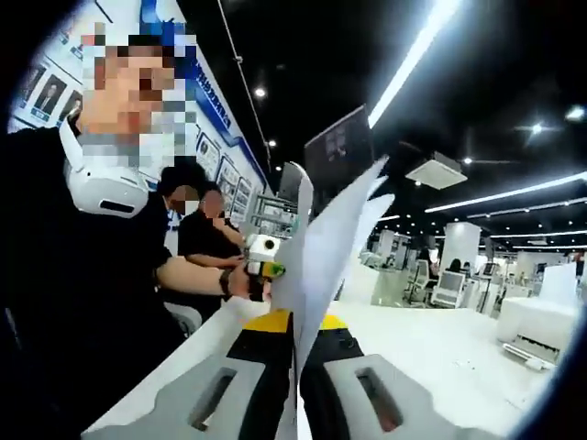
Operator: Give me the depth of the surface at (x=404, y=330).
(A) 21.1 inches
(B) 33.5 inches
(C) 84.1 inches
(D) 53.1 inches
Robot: (A) 21.1 inches
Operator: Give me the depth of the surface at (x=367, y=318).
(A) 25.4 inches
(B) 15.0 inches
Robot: (A) 25.4 inches
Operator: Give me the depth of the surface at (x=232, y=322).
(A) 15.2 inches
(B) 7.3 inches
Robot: (A) 15.2 inches
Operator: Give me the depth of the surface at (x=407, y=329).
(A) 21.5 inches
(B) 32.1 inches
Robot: (A) 21.5 inches
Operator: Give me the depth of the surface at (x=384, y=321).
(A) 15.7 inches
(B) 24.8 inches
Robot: (B) 24.8 inches
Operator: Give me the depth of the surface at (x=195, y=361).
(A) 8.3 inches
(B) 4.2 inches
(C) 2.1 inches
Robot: (A) 8.3 inches
